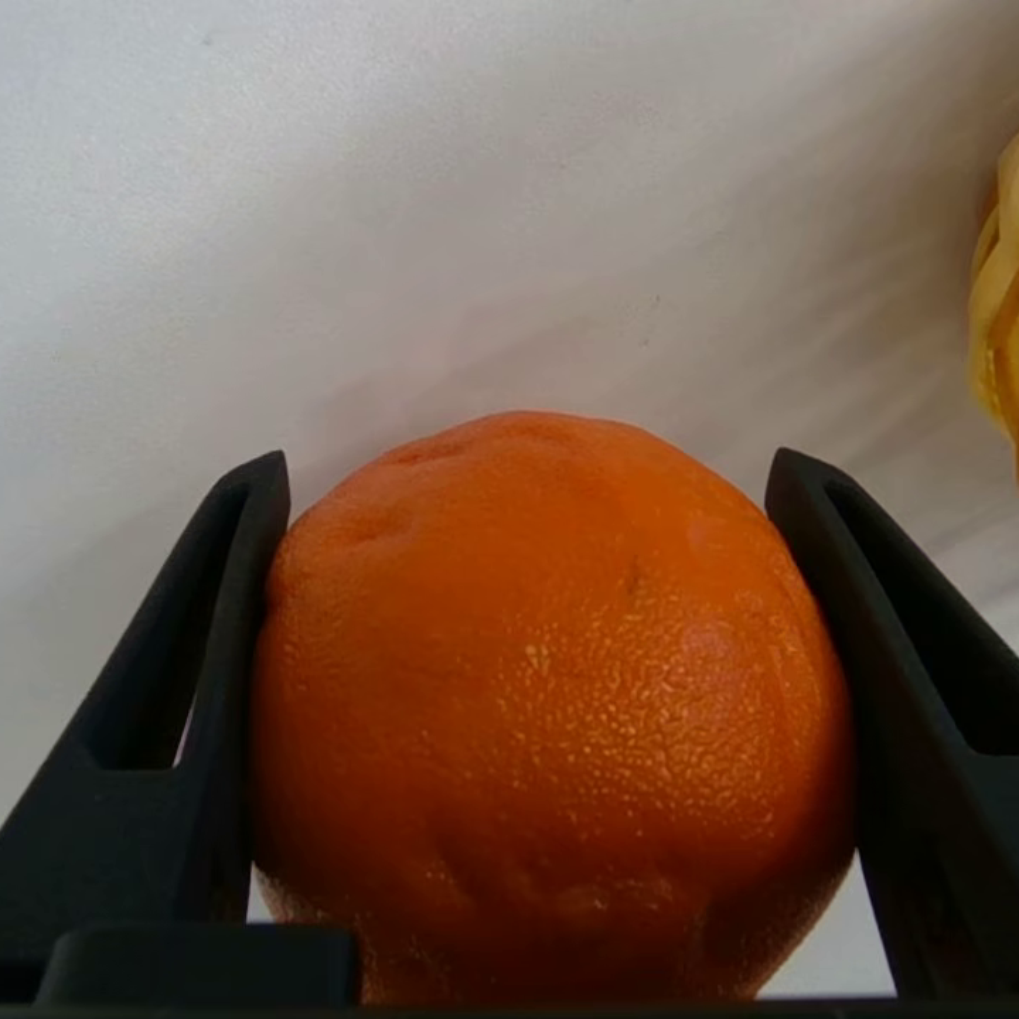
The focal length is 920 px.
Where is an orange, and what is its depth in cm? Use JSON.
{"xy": [554, 740], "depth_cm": 7.8}
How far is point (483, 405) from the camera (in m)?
0.16
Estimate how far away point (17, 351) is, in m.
0.15
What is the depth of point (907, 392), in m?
0.17
